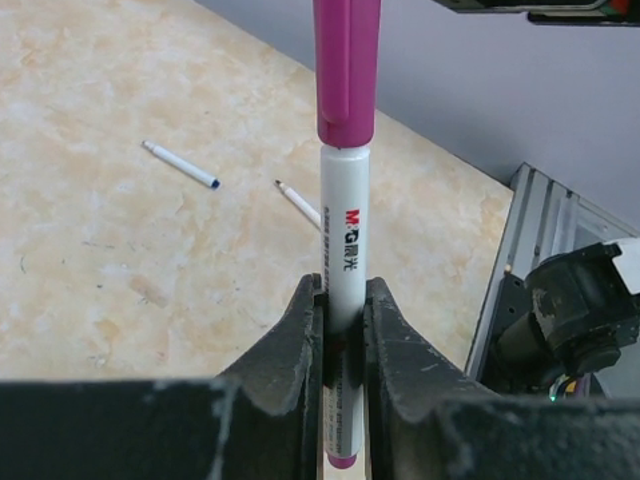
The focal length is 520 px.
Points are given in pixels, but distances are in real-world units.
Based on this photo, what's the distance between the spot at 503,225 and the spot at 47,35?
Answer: 21.8 inches
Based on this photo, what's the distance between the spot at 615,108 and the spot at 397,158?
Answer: 10.6 inches
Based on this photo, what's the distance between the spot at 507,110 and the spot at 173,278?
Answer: 18.5 inches
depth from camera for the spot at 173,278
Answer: 17.5 inches
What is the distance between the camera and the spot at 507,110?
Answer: 26.0 inches
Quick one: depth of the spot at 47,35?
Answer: 22.1 inches
